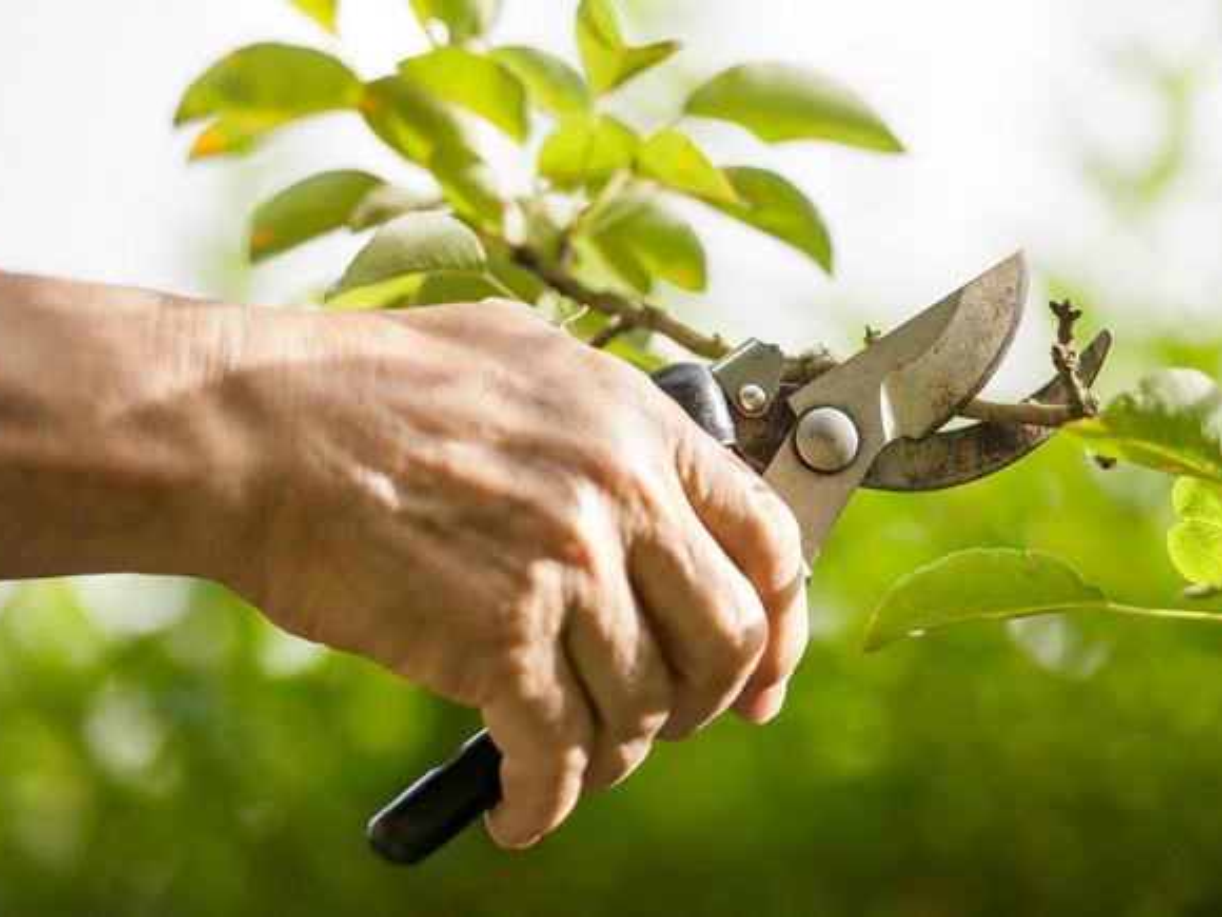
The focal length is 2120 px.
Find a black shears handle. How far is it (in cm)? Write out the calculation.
Location: (479, 755)
Edges: (399, 861), (715, 380)
Size in the image = √((715 - 399)² + (861 - 380)²) = 576 px
Physical size ≈ 13.3 cm
Depth = focal length · physical size / size in the image = 2120 · 13.3 / 576 = 49.0 cm
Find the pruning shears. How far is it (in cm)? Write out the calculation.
Location: (805, 469)
Edges: (369, 829), (1020, 291)
Size in the image = √((1020 - 369)² + (829 - 291)²) = 845 px
Physical size ≈ 21.1 cm
Depth = focal length · physical size / size in the image = 2120 · 21.1 / 845 = 52.9 cm
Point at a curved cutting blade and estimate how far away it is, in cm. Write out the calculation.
Location: (902, 388)
Edges: (786, 502), (1025, 268)
Size in the image = √((1025 - 786)² + (502 - 268)²) = 334 px
Physical size ≈ 8.3 cm
Depth = focal length · physical size / size in the image = 2120 · 8.3 / 334 = 52.7 cm
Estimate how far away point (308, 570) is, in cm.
45.3
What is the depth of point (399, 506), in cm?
45.2
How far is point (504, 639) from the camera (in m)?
0.449
